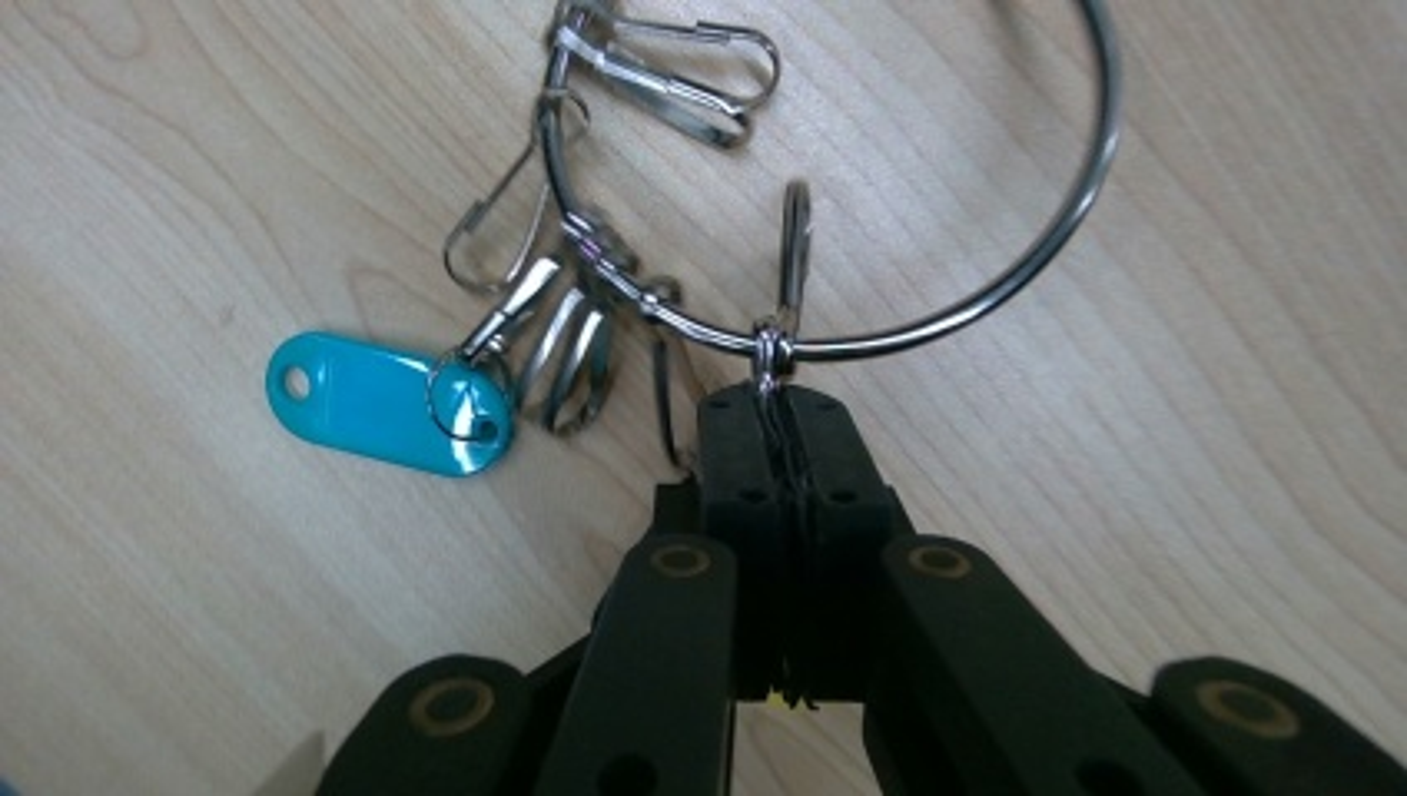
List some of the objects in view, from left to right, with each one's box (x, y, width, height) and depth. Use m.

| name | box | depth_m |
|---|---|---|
| blue plastic key tag | [265, 332, 246, 146] | 0.130 |
| silver metal clip | [425, 259, 136, 182] | 0.131 |
| silver metal clip | [441, 93, 150, 202] | 0.131 |
| silver metal clip | [551, 0, 229, 149] | 0.127 |
| silver metal clip | [644, 275, 60, 196] | 0.133 |
| silver metal clip | [753, 179, 60, 219] | 0.129 |

